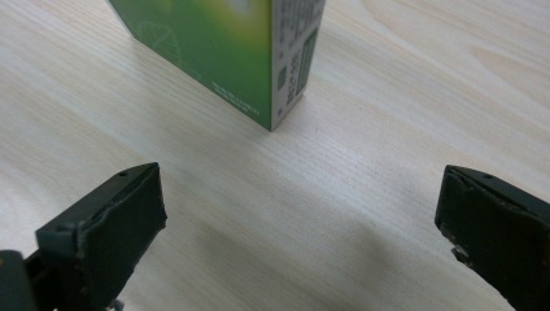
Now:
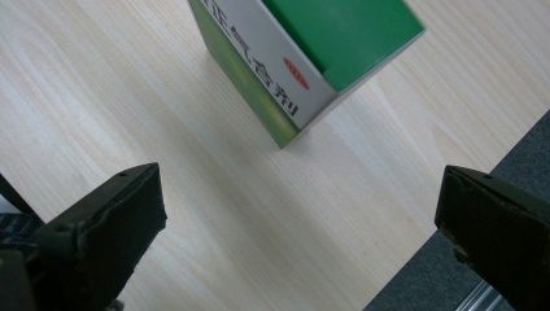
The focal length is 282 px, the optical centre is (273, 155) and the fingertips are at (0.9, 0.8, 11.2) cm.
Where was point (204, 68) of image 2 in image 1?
[129, 57]
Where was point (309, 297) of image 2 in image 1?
out of view
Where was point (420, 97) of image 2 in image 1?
[436, 21]
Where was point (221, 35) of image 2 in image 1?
out of view
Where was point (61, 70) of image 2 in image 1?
out of view
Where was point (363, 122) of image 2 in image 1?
[375, 67]
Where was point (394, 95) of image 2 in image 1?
[401, 26]
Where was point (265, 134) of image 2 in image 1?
[240, 118]
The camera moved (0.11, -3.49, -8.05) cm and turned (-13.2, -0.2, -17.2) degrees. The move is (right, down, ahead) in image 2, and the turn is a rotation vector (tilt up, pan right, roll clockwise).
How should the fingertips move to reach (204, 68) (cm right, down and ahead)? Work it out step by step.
Same point in image 1: (129, 57)
Lens distortion: small
Corrected for the turn = (129, 57) rotated by (13.2, 0.2, 17.2) degrees = (161, -68)
Disparity in y = -68 − 68 = -136 px
Pixels from centre = -68 − 155 = -223 px
Depth = (focal length × move down − pixels from centre × move ahead) / disparity = (282 × (-3.49) − (-223) × (-8.05)) / (-136) = (-984.18 − 1795.15) / (-136) = -2779.33 / (-136) = 20.4 cm
Right of the camera = (x − centre x) × depth / focal length = (204 − 273) × 20.4 / 282 = -5.0 cm
Down from the camera = (y − centre y) × depth / focal length = (68 − 155) × 20.4 / 282 = -6.3 cm
Offset = (right, down, depth) − fingertips = (-5.0, -6.3, 20.4) − (0.9, 0.8, 11.2) = (-5.9, -7.1, 9.2) cm
Between the fingers? no
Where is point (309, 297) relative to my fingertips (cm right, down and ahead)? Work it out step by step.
Same point in image 1: out of view, so can't triangulate
Depth ≈ 19.6 cm
Right of the camera = (x − centre x) × depth / focal length = (309 − 273) × 19.6 / 282 = 2.5 cm
Down from the camera = (y − centre y) × depth / focal length = (297 − 155) × 19.6 / 282 = 9.9 cm
Offset = (right, down, depth) − fingertips = (2.5, 9.9, 19.6) − (0.9, 0.8, 11.2) = (1.6, 9.1, 8.4) cm
Between the fingers? no
